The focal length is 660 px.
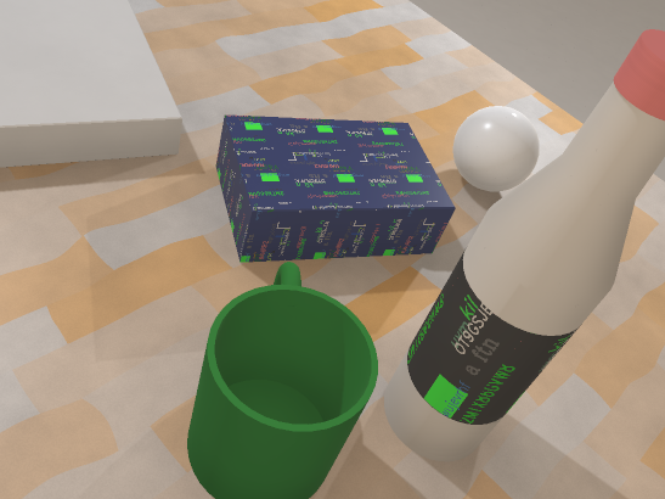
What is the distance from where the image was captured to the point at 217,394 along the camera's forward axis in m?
0.26

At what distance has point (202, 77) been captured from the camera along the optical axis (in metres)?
0.54

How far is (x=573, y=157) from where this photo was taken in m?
0.24

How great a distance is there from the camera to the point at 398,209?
1.364 ft

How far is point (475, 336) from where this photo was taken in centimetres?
28.6

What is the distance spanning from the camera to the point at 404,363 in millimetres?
347

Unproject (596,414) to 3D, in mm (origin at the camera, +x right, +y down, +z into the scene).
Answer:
(162, 101, 401)

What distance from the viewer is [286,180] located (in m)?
0.41

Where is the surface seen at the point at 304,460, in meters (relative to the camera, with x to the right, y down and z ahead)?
(-0.011, 0.087, 0.275)

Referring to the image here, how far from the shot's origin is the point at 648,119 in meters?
0.21

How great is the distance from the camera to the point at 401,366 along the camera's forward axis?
350 mm

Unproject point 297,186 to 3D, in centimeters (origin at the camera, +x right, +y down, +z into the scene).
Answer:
(-2.1, -3.8, 40.4)

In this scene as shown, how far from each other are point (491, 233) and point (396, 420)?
13.3 centimetres

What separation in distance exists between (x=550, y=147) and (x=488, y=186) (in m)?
0.14

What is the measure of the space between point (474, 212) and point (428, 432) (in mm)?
219

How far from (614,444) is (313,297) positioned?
0.22m
